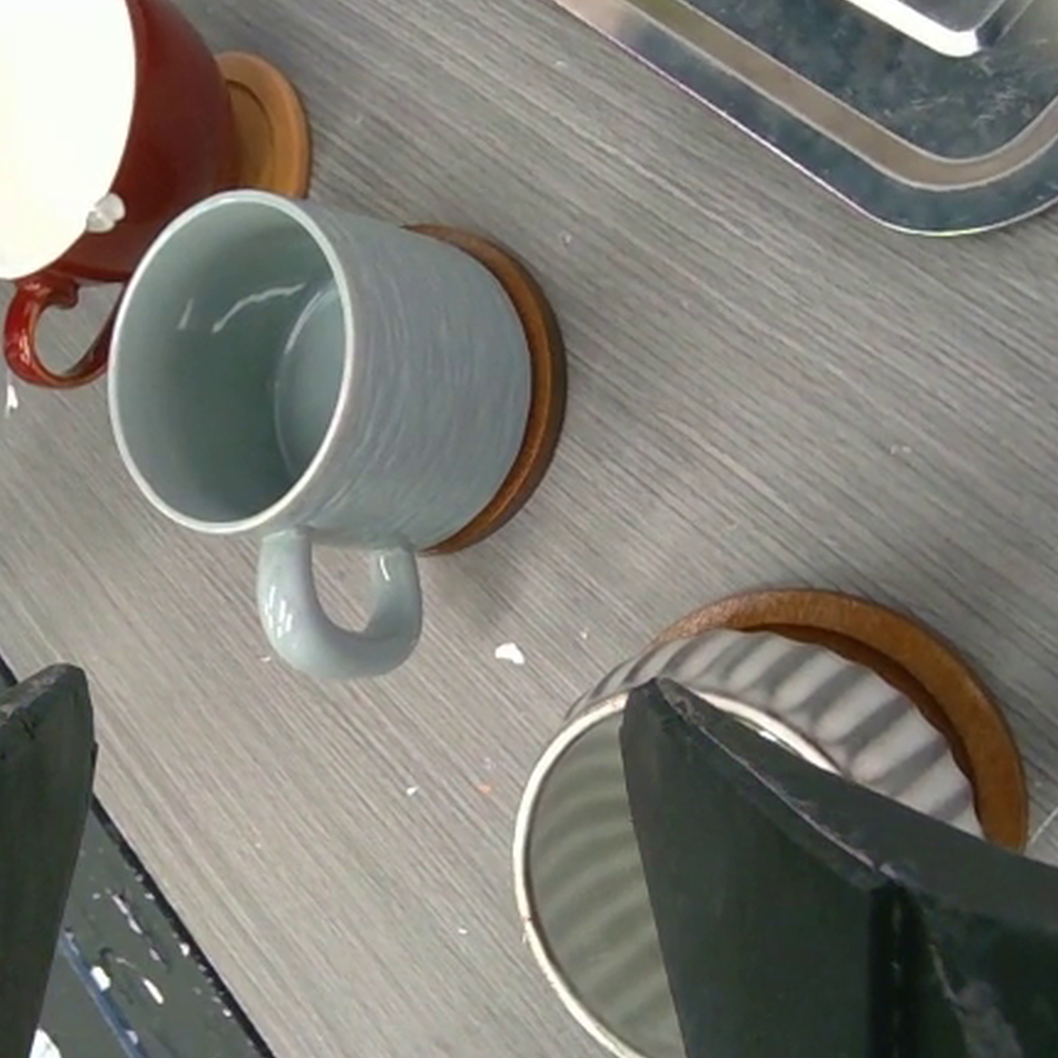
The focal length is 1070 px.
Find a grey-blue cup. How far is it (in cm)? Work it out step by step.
Position in the image: (285, 271)
Edges: (118, 317), (478, 513)
Apparent size = √((478 - 118)² + (513 - 317)²) = 410 px
Physical size ≈ 12.0 cm
Distance from the camera = focal length × physical size / apparent size = 1070 × 12.0 / 410 = 31.3 cm
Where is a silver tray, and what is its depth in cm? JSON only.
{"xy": [943, 84], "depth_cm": 26.4}
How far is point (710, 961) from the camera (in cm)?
11.1
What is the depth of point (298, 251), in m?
0.313
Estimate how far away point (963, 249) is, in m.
0.265
